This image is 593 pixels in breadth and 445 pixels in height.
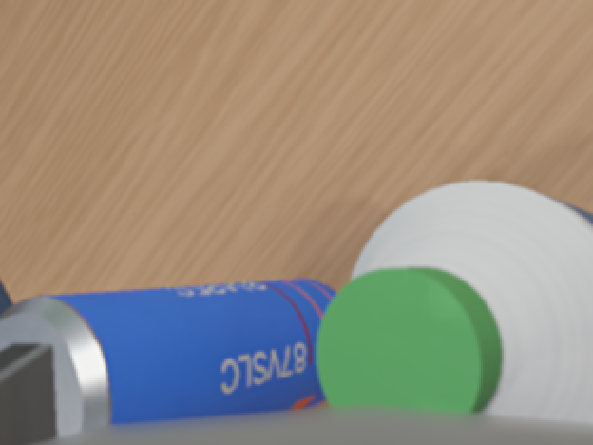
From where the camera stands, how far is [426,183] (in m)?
0.25

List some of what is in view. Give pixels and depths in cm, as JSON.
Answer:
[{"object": "bottle", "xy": [527, 293], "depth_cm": 11.7}, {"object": "can", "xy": [173, 350], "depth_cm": 18.1}]

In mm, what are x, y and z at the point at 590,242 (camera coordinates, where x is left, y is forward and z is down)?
(-61, 127, 4)

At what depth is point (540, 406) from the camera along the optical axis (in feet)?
0.38

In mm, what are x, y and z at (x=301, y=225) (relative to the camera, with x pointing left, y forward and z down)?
(-2, 287, 1)

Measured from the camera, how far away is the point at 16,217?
0.40 m

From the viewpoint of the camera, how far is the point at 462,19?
24.8 cm

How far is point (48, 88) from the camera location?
39.1 centimetres

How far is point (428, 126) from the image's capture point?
0.26 m

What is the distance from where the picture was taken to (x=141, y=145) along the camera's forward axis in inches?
13.60

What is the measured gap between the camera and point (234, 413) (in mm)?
202
